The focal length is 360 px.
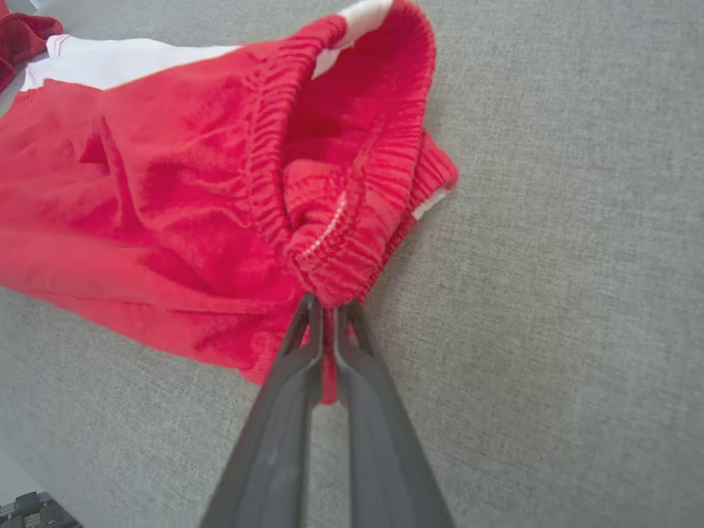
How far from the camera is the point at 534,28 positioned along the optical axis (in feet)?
0.493

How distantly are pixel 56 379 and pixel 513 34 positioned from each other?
255mm

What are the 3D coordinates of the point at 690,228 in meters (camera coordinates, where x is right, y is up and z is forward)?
(0.100, 0.011, 0.106)

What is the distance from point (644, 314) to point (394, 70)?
0.104m

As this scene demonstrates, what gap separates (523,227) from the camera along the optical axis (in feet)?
0.387

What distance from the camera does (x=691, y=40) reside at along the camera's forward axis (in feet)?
0.427

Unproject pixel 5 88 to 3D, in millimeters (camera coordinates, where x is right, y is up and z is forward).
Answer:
(-292, 148, 280)

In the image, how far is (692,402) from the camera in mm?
92

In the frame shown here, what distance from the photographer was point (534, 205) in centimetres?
12.0

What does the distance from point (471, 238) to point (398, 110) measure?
48 mm

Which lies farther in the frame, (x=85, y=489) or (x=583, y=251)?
(x=85, y=489)

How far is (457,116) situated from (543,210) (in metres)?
0.050

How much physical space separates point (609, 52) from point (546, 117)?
4.0cm

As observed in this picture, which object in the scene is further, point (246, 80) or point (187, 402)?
point (187, 402)

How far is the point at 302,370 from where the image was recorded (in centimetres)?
7.2

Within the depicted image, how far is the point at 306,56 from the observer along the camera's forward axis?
0.095 metres

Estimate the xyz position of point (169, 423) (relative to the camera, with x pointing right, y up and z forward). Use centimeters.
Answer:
(-7.0, -6.1, 13.4)

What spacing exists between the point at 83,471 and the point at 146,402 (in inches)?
1.71

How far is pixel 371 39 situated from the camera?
4.38 inches

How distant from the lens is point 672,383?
9.5 cm

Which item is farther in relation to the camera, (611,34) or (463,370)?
(611,34)
